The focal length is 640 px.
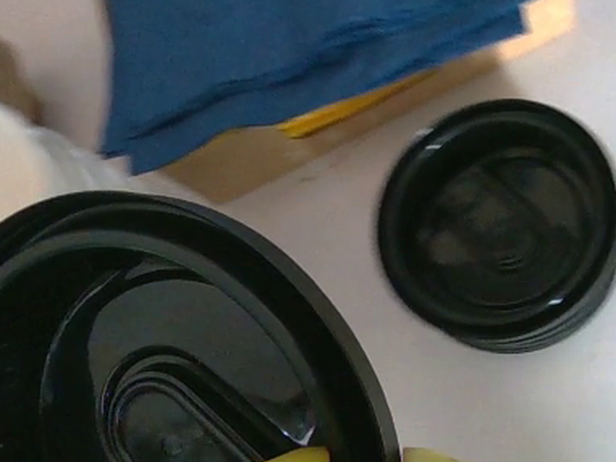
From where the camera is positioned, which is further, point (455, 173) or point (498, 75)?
point (498, 75)

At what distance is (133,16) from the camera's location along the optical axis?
1.058 feet

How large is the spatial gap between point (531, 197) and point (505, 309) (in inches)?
1.75

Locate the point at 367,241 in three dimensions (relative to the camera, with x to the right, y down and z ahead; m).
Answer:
(0.030, 0.005, 0.309)

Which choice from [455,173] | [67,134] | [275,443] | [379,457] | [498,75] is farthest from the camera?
[67,134]

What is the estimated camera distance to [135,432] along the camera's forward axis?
122 mm

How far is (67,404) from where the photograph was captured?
127 millimetres

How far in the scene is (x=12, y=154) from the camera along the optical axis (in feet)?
0.62

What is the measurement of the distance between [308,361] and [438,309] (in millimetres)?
150

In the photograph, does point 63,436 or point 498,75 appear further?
point 498,75

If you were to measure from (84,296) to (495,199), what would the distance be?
0.17 metres

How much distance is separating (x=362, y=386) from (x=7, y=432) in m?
0.08

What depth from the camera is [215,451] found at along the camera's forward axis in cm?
11.5

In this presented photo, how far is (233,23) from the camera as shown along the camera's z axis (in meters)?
0.29

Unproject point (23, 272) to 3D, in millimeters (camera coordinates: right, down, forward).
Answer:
(-46, 7, 107)

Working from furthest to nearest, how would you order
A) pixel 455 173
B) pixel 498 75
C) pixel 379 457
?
pixel 498 75, pixel 455 173, pixel 379 457

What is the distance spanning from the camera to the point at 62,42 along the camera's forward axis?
0.44 meters

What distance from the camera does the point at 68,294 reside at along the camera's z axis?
4.70 inches

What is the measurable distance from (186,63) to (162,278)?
0.20 metres

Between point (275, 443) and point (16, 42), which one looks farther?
point (16, 42)

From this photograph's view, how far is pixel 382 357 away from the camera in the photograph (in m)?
0.29

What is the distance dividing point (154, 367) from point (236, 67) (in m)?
0.19

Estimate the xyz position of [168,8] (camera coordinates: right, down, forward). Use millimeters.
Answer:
(-66, -106, 314)
